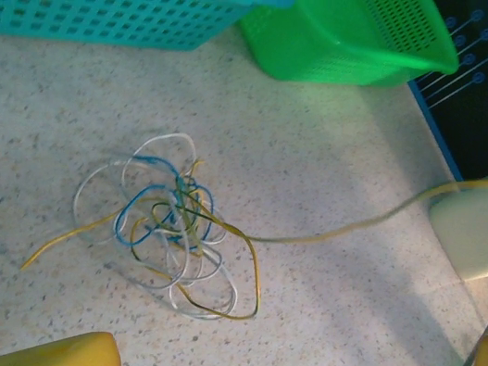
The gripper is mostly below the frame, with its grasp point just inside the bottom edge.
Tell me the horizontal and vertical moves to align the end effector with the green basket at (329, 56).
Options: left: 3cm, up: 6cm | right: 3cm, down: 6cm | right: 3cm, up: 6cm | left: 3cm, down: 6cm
right: 3cm, up: 6cm

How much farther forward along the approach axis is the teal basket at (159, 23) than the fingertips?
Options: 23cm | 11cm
23cm

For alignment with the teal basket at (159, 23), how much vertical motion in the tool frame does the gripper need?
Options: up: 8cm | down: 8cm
up: 8cm

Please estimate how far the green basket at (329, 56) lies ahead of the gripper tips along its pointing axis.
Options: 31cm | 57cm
31cm

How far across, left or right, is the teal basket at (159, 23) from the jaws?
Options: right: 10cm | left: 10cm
left: 10cm

